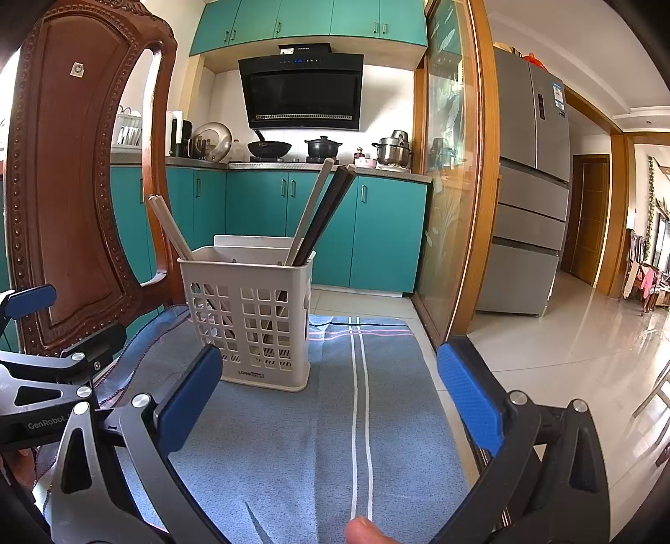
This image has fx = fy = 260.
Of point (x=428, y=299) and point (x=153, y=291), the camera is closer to point (x=153, y=291).
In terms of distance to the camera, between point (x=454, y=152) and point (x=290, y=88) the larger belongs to point (x=290, y=88).
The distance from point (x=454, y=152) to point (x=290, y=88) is 4.2 feet.
